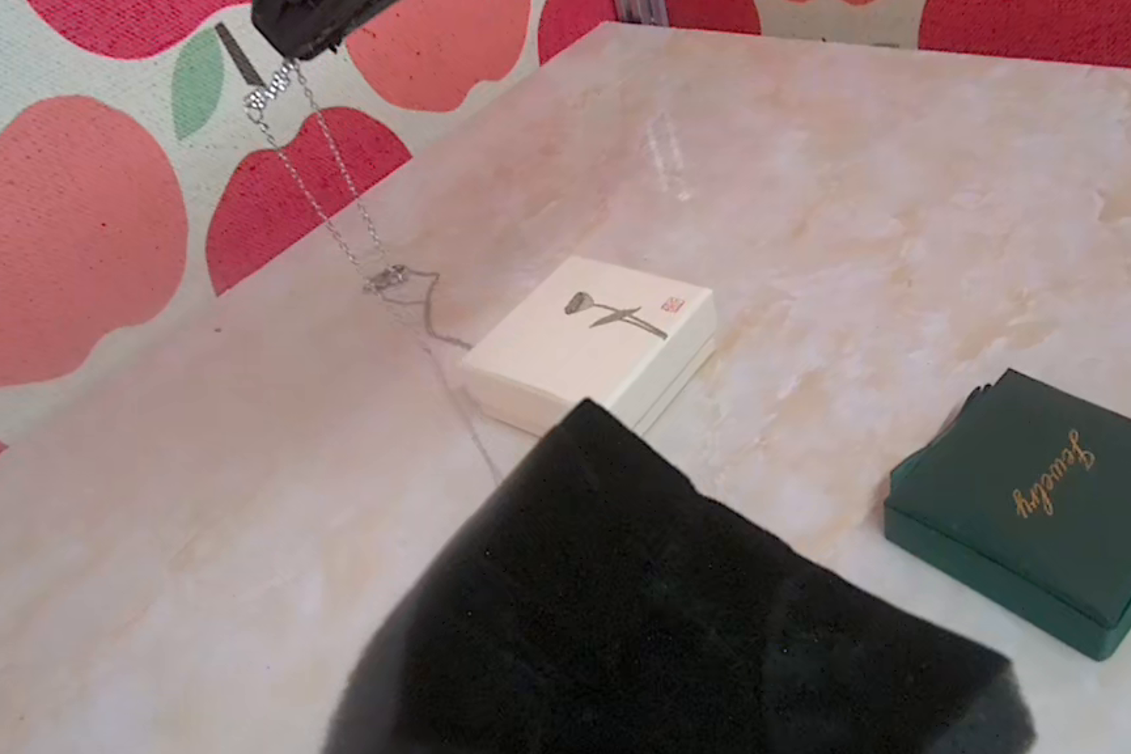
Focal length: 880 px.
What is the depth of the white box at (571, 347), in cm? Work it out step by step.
Physical size ≈ 9.5 cm
Edge pixels: (495, 328), (688, 377)
Size in the image = sqrt((688 - 495)^2 + (377 - 328)^2) = 199 px
Depth = focal length * physical size / size in the image = 880 * 9.5 / 199 = 42.0 cm
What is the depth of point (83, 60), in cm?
51.9
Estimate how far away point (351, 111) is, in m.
0.655
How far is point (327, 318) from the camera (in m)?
0.530
